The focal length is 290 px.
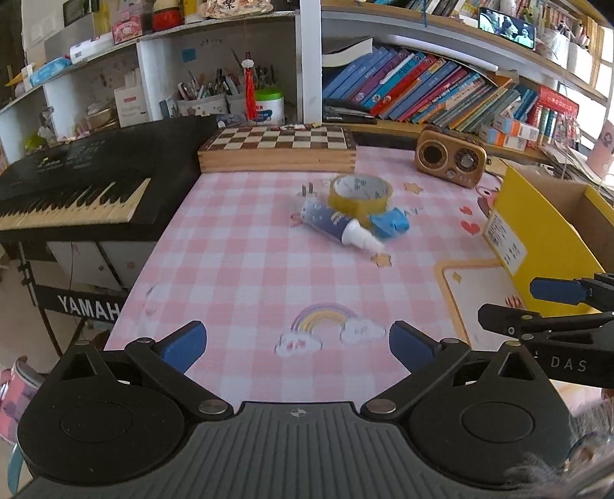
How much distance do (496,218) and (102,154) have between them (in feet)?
2.502

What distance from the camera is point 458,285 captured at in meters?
0.296

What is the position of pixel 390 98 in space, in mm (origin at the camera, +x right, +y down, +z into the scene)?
(224, -374, 585)

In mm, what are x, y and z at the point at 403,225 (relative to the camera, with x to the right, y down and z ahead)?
(138, -38, 351)

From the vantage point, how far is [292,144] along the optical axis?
0.478 meters

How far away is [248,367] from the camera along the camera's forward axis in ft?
0.773

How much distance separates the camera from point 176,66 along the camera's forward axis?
66.9 cm

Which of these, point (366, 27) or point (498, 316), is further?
point (366, 27)

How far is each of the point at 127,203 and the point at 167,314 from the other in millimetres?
253

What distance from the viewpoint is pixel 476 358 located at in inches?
3.07

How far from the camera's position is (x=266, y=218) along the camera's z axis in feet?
1.290

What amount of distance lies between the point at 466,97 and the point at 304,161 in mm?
484

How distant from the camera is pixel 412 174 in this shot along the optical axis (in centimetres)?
49.4

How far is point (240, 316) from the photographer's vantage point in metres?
0.275

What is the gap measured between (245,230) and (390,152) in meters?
0.378

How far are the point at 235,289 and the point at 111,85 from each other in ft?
3.145

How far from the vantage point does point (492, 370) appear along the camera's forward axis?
66mm

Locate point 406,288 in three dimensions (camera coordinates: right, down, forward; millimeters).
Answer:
(120, 36, 297)

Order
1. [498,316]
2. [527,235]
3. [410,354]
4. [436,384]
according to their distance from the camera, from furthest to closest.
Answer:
[527,235]
[498,316]
[410,354]
[436,384]

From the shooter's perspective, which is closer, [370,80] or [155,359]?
[155,359]

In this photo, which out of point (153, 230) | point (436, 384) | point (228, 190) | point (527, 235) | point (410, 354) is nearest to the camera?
point (436, 384)

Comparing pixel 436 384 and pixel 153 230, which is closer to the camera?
pixel 436 384

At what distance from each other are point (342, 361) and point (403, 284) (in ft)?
0.385
